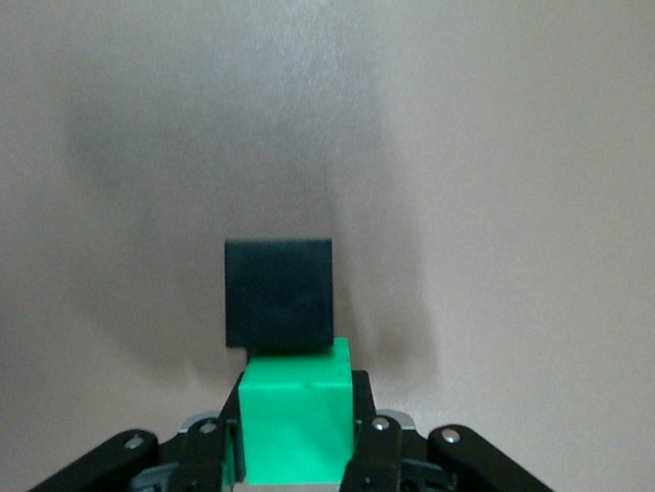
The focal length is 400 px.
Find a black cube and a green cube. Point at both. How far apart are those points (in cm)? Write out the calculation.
Black cube: at (277, 292), depth ≈ 12.2 cm
Green cube: at (294, 431), depth ≈ 11.8 cm
Gap in the image plane ≈ 4.1 cm
Depth gap = 12.2 - 11.8 = 0.4 cm
Distance = sqrt(gap in the image plane^2 + depth gap^2) = sqrt(4.1^2 + 0.4^2) = 4.1 cm
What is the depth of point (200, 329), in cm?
15.7
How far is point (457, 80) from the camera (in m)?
0.164
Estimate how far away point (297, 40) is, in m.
0.163
